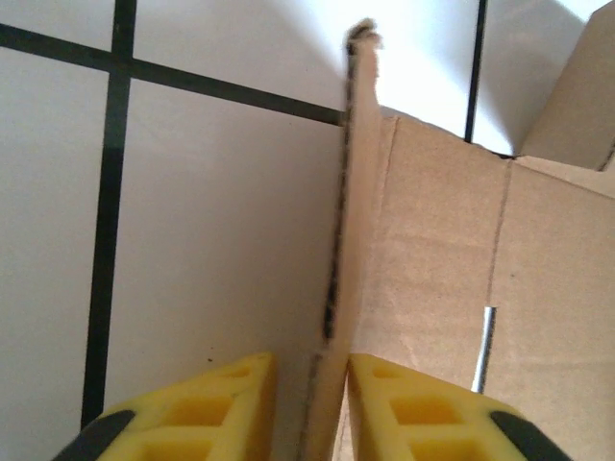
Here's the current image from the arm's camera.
### For this image, determine the depth of the point at (125, 128). Tell me briefly.
3.0 inches from the camera.

### Report the depth value at the point at (212, 367). Tell me briefly.
About 3.5 inches from the camera.

### Determine whether the point at (287, 254) is positioned at a distance of less than 8 inches from the camera.
yes

